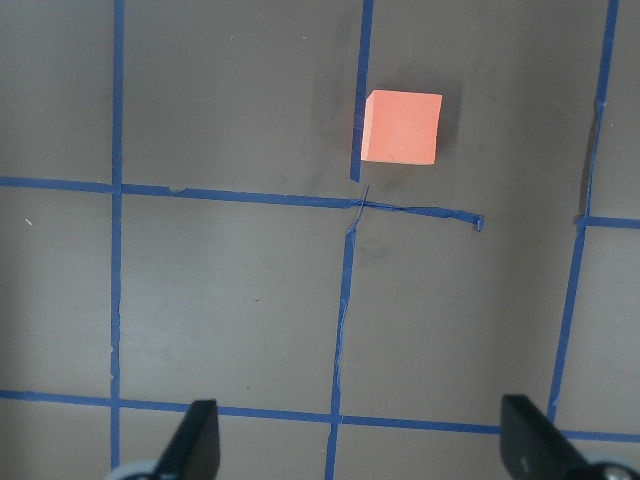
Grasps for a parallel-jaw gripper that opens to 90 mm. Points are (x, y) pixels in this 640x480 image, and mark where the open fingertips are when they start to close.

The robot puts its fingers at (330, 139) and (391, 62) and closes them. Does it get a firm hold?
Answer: No

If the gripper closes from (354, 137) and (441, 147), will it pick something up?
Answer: Yes

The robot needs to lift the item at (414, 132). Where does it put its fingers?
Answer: [[356, 127], [441, 134]]

